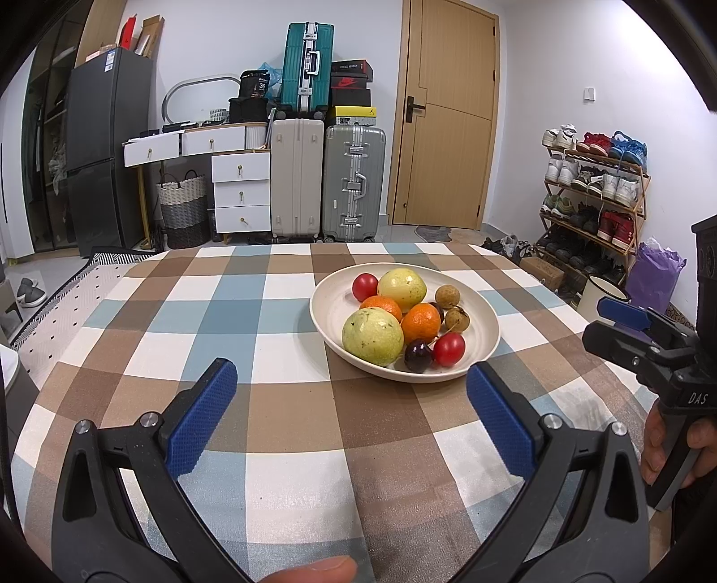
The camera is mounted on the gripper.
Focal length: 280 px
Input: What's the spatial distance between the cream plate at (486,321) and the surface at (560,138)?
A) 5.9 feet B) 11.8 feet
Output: A
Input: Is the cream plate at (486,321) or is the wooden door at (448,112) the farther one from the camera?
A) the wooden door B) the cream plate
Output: A
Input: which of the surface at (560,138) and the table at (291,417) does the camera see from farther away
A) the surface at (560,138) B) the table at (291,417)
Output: A
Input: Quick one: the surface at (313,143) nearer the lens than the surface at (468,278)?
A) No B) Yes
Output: A
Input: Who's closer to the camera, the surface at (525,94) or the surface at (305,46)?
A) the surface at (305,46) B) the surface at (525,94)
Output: A
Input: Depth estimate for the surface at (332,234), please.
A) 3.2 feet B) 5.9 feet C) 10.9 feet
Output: B
